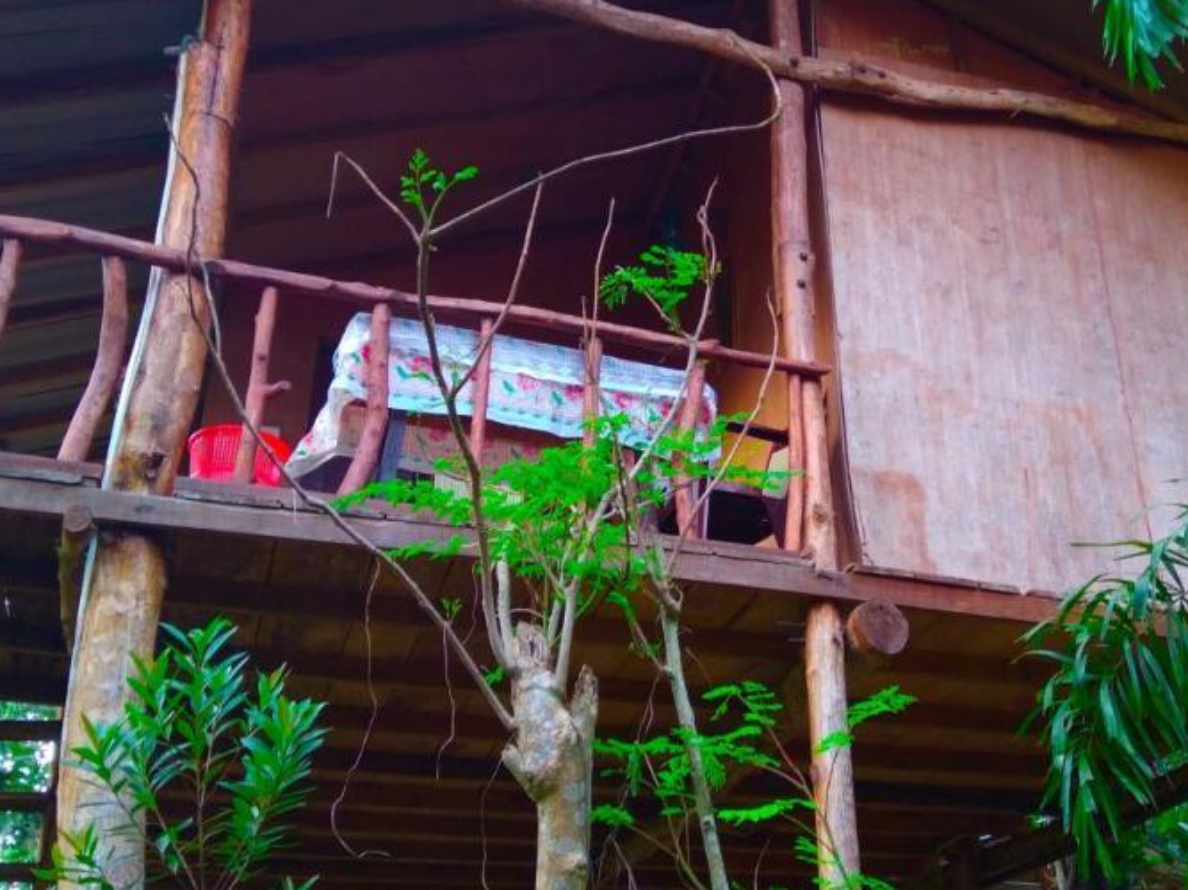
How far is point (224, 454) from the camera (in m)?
5.61
